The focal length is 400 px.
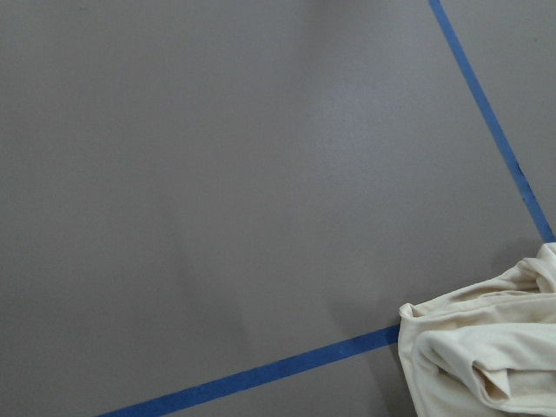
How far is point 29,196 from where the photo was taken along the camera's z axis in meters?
0.257

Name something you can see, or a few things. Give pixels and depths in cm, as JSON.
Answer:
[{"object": "shirt", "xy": [487, 348], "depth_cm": 22.1}]

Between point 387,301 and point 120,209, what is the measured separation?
7.15 inches

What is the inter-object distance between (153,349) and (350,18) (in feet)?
0.927

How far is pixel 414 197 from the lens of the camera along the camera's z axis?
0.282 metres

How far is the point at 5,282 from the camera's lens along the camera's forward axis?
0.791ft

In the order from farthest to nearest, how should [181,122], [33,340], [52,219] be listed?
[181,122] → [52,219] → [33,340]

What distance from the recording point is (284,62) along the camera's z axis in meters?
0.305

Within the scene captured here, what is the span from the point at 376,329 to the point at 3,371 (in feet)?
0.717

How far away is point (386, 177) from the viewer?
0.934 ft

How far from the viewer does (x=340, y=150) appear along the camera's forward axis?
0.287m

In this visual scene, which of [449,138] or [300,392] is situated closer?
[300,392]

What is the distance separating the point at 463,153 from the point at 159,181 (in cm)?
21.8

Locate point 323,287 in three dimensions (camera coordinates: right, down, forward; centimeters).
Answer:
(2.9, 4.9, 25.8)

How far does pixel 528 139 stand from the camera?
305mm

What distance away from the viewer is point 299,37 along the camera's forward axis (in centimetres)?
31.2

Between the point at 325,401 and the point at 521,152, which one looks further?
the point at 521,152

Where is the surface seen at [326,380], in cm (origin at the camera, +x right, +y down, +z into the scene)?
(2.9, 10.1, 24.2)
